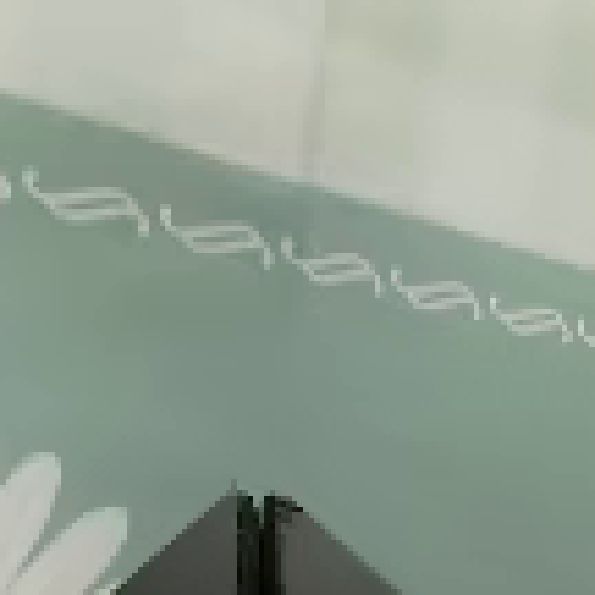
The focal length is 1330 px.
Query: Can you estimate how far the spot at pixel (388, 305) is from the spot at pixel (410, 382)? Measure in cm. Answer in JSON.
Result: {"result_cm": 2.2}
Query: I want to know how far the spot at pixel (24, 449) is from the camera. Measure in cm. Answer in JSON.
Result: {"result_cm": 28.9}
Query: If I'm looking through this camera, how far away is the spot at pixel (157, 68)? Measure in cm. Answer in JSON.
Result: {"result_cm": 31.3}
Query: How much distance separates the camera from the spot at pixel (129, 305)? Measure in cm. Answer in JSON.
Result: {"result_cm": 30.5}
